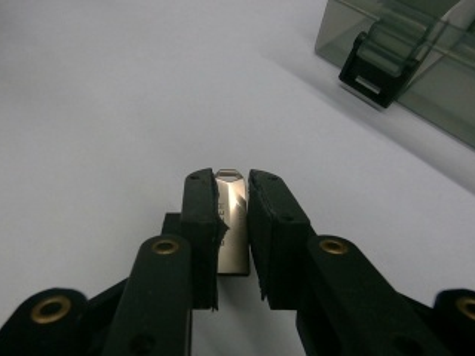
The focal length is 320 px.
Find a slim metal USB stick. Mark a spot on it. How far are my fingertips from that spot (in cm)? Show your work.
Where the fingertips would meet: at (229, 202), depth ≈ 11.2 cm
Slim metal USB stick: at (232, 223), depth ≈ 9.1 cm
Forward = object depth - fingertip depth = 9.1 - 11.2 = -2.1 cm
Right of the fingertips ≈ -0.1 cm
Down from the fingertips ≈ 0.4 cm
Total distance = √(forward² + right² + down²) = √((-2.1)² + (-0.1)² + 0.4²) = 2.1 cm
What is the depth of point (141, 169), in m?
0.133
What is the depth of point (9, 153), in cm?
13.8
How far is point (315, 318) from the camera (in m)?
0.068
